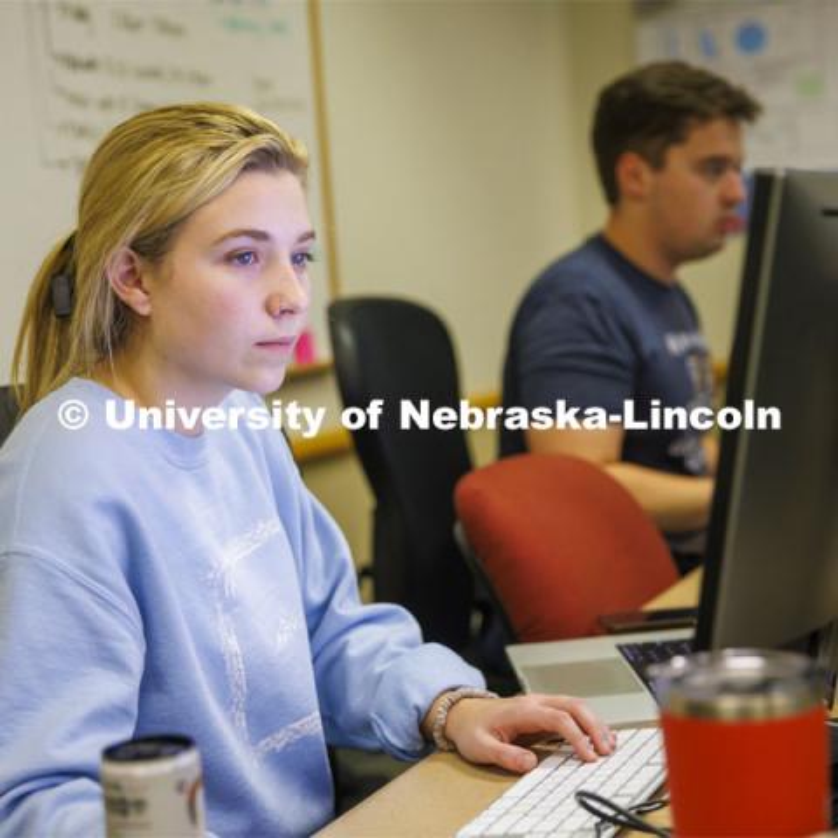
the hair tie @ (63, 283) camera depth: 1.641m
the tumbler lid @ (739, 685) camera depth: 1.210m
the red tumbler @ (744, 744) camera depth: 1.199m
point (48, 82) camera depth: 2.411m
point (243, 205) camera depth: 1.581m
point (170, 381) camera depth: 1.613m
